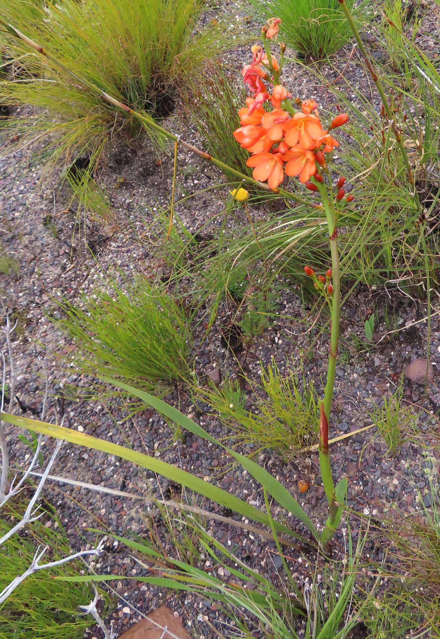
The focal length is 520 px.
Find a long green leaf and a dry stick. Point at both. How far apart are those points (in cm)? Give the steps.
Long green leaf: at (242, 459), depth ≈ 45.3 cm
Dry stick: at (168, 502), depth ≈ 47.4 cm
Offset in the image plane ≈ 8.0 cm
Depth offset = 47.4 - 45.3 = 2.1 cm
Distance = √(offset in the image plane² + depth offset²) = √(8.0² + 2.1²) = 8.3 cm
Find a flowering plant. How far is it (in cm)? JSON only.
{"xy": [299, 160], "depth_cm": 40.2}
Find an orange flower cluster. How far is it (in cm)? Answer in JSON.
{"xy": [281, 129], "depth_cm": 39.3}
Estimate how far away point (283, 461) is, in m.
0.64
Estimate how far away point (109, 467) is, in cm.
69.3
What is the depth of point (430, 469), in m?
0.57
